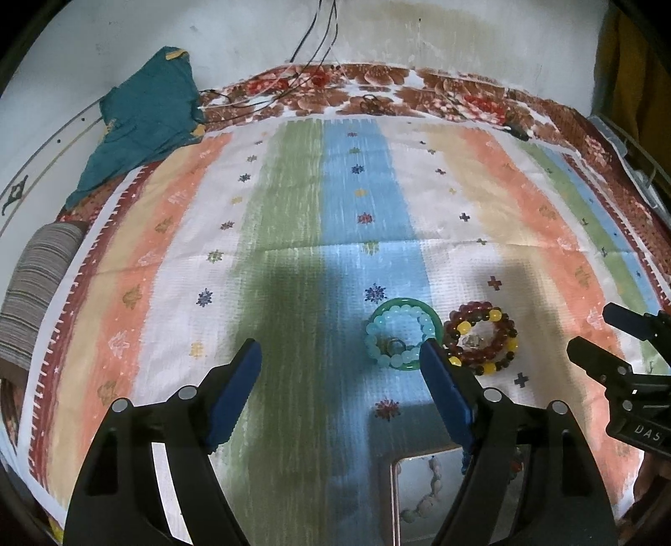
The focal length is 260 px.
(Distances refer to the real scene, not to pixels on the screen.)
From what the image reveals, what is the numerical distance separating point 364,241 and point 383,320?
10.2 centimetres

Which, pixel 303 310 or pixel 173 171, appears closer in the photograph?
pixel 303 310

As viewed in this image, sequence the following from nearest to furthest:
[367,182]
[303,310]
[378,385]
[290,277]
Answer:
[378,385] < [303,310] < [290,277] < [367,182]

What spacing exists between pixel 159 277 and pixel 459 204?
0.433 meters

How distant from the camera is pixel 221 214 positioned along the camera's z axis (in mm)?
342

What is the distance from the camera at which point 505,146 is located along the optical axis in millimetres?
476

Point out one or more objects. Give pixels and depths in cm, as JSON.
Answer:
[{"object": "striped bedspread", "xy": [294, 235], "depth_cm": 31.4}]

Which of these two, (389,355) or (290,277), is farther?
(290,277)

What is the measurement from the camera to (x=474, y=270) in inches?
10.71

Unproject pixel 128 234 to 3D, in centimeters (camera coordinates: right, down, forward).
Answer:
(-37.5, -7.5, 33.7)

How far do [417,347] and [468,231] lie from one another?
0.178 meters

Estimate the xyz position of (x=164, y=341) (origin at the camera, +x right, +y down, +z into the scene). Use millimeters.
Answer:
(-196, 71, 232)

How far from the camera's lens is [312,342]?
9.33 inches

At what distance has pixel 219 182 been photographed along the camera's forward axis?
1.287ft

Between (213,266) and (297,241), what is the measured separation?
109 millimetres

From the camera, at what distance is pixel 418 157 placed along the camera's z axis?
41.7cm

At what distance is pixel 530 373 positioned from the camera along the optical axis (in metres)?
0.202

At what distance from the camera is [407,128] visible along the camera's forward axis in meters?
0.492
